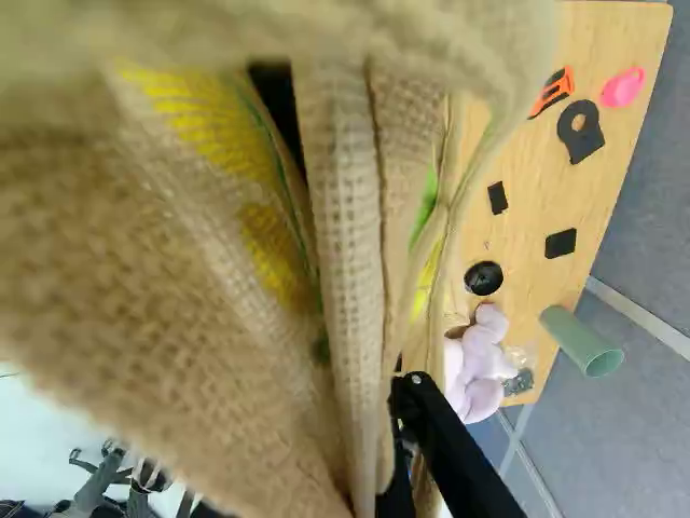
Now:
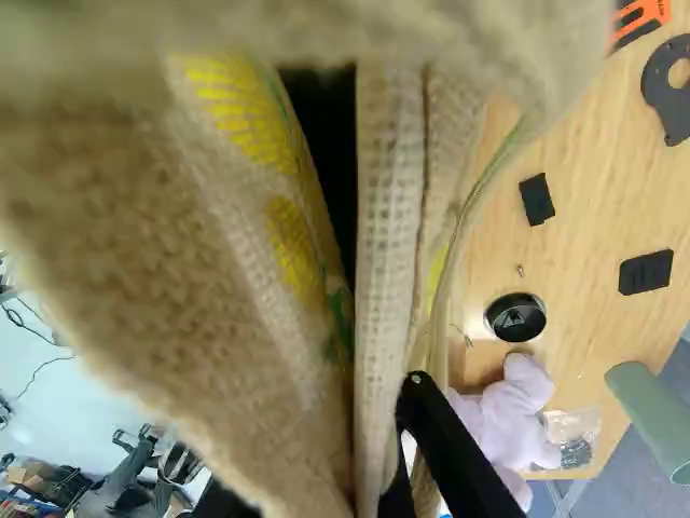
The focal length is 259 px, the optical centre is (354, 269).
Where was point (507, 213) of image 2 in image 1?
[480, 206]
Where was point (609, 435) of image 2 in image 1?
[544, 363]
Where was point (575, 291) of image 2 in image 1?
[519, 258]
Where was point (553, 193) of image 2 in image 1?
[507, 194]
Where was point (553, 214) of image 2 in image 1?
[507, 207]
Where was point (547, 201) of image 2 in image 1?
[503, 198]
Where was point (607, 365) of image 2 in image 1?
[540, 308]
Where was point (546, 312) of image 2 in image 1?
[502, 273]
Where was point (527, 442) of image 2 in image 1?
[496, 361]
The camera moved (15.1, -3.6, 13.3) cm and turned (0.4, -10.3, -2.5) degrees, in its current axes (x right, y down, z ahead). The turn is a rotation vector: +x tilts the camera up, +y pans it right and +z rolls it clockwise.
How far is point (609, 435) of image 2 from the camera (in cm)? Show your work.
Same point in image 1: (544, 363)
Lens distortion: too large to triangulate
Estimated depth ≈ 54.5 cm
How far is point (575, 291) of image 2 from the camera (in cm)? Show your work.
Same point in image 1: (519, 258)
Lens distortion: small
With the camera's turn undone = (519, 258) rotated by (-0.4, 10.3, 2.5) degrees = (594, 268)
Disparity in y = 268 - 291 = -23 px
Pixels from centre = 268 - 269 = -1 px
Depth = (focal length * move down - pixels from centre * move ahead) / disparity = (259 * (-3.6) - (-1) * 13.3) / (-23) = (-932.4 - (-13.3)) / (-23) = -919.1 / (-23) = 40.0 cm
